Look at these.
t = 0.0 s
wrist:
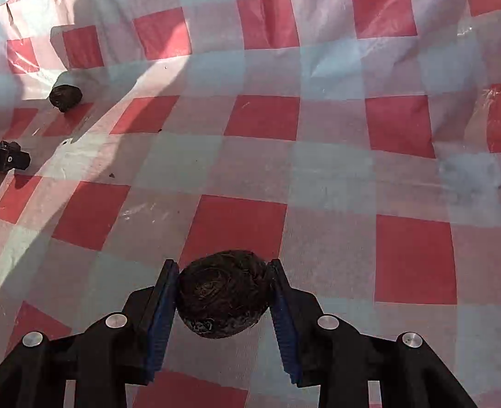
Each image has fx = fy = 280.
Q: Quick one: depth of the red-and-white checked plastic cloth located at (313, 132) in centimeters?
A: 20.8
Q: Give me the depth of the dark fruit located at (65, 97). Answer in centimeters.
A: 25.6
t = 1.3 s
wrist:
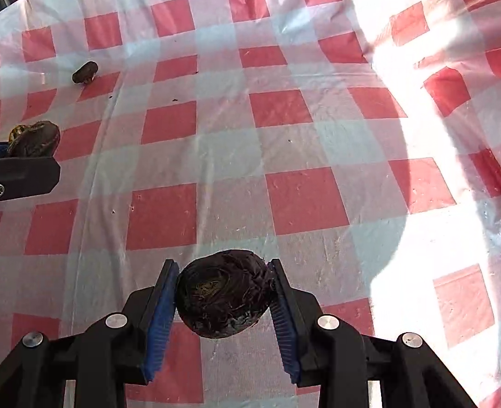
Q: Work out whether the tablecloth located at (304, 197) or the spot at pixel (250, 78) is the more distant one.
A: spot at pixel (250, 78)
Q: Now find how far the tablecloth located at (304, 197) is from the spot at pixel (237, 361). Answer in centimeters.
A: 12.8
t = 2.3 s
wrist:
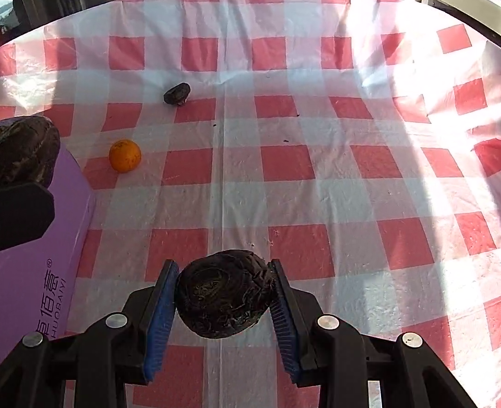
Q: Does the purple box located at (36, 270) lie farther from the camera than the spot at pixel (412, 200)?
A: No.
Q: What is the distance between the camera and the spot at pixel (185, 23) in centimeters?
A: 33.4
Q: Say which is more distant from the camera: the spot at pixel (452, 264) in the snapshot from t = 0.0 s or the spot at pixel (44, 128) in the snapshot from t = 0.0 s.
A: spot at pixel (44, 128) in the snapshot from t = 0.0 s
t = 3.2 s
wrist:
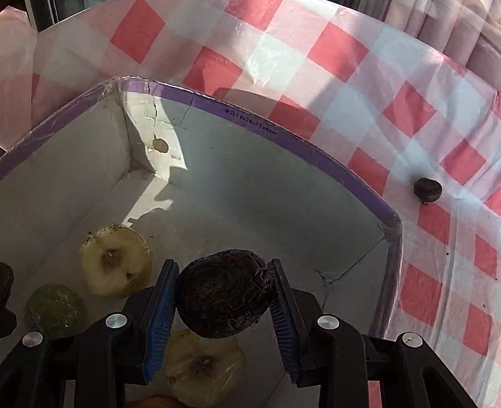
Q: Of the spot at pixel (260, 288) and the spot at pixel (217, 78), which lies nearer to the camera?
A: spot at pixel (260, 288)
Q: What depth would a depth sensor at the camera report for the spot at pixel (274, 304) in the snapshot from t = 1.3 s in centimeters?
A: 10.0
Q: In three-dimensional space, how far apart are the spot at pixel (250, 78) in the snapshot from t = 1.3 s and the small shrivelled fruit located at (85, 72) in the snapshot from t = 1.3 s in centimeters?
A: 23.2
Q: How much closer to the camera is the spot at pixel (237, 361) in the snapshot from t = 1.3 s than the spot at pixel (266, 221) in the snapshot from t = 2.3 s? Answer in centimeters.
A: 11.6
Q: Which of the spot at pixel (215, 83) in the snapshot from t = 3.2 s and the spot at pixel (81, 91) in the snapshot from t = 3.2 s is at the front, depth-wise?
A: spot at pixel (81, 91) in the snapshot from t = 3.2 s
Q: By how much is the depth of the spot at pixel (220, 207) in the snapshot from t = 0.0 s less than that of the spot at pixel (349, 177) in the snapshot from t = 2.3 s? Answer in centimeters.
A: 12.5
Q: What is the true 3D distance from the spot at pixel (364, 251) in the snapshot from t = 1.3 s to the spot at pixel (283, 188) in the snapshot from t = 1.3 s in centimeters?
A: 7.9
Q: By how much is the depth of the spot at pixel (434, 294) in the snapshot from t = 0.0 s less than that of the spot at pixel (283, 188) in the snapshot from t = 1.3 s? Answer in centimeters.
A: 8.9
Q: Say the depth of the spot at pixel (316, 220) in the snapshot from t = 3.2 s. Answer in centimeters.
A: 21.1
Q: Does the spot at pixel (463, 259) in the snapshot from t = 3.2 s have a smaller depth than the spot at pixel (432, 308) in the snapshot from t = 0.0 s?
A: No.
